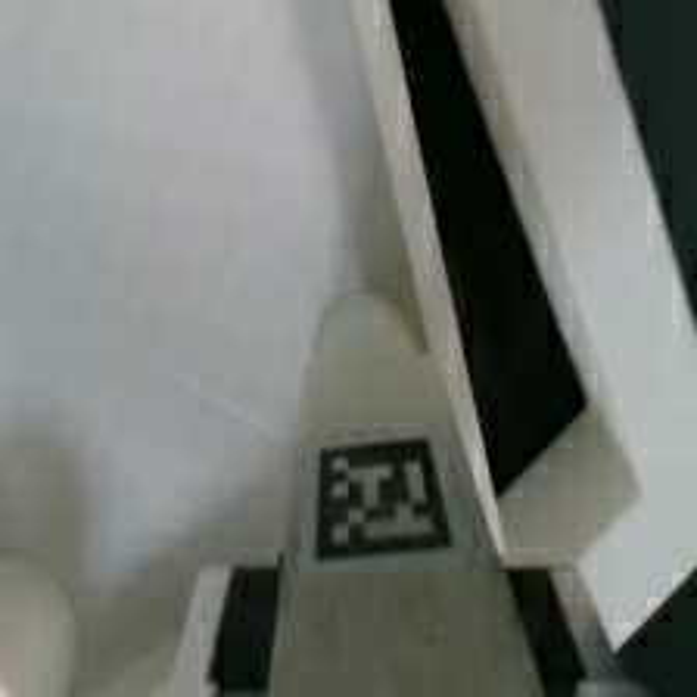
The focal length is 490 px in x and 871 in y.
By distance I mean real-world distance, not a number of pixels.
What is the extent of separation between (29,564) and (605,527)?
152 millimetres

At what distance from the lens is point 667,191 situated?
0.132m

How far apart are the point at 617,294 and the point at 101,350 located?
0.123 m

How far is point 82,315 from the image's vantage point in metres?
0.123

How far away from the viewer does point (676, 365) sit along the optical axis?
11.1 cm

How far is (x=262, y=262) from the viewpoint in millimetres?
121

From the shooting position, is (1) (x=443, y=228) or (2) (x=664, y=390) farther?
(1) (x=443, y=228)

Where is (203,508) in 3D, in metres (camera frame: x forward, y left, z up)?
(0.134, 0.041, -0.025)

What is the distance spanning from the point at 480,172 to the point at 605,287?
36 millimetres

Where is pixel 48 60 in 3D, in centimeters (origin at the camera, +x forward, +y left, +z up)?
(12.3, 7.6, 4.0)

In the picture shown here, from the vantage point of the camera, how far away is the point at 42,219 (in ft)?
0.389

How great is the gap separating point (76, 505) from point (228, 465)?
4.2cm

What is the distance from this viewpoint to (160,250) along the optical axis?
0.122 metres

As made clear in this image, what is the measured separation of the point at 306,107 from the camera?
12.6 cm

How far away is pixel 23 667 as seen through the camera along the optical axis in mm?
129

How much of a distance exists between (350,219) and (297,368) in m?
0.025

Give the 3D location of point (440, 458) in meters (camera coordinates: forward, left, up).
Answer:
(0.075, -0.013, -0.010)

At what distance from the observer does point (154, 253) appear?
0.122 metres

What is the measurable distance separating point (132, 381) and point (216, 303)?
0.025 metres
